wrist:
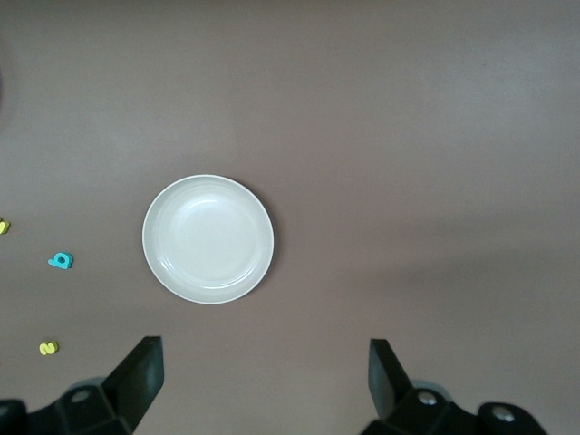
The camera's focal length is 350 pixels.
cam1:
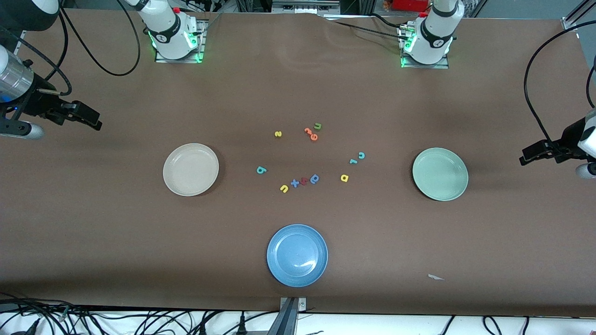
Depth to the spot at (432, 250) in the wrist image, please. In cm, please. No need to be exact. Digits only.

54

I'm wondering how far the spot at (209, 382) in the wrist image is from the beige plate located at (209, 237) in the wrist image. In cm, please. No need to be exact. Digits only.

25

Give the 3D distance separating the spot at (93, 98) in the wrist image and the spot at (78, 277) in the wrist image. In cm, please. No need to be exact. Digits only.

28

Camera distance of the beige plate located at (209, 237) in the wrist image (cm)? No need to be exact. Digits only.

54

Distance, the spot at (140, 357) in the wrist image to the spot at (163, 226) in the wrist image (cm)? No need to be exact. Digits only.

43

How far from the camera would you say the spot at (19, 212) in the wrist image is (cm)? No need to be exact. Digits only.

55

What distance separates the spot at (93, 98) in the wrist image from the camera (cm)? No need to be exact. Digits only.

52

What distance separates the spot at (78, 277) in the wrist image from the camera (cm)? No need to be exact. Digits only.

56

